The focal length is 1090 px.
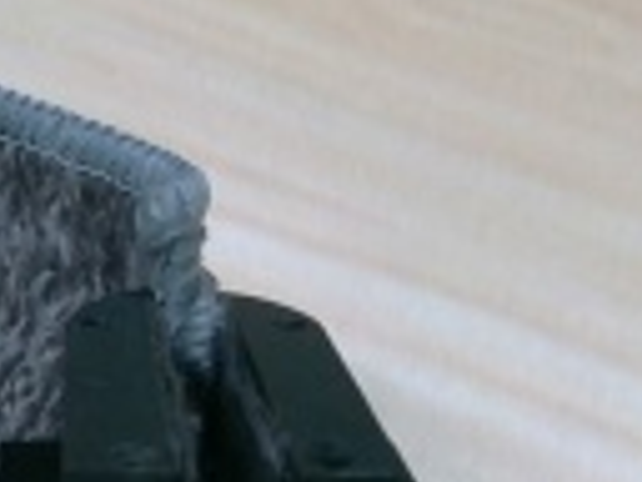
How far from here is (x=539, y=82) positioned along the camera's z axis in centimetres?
21.6

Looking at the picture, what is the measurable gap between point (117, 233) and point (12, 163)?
0.041 ft

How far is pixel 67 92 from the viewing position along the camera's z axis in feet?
0.661

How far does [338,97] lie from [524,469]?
0.076 m

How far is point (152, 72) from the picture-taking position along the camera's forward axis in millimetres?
207

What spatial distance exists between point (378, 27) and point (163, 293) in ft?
0.449

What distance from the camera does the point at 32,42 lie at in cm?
20.8

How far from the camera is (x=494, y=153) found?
20.5cm

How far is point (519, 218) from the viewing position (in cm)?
19.7

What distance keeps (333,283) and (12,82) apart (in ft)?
0.238

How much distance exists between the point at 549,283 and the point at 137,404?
12.5cm

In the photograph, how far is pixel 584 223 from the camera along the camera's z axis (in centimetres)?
19.8

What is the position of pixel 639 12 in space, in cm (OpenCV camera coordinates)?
(5.9, -4.3, 22.9)

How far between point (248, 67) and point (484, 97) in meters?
0.043

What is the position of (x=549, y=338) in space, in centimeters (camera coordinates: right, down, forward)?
(3.5, 1.6, 18.4)

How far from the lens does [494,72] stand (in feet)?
0.709

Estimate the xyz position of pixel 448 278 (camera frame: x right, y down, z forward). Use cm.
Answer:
(2.0, 0.6, 18.8)

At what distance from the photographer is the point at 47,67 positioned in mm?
205
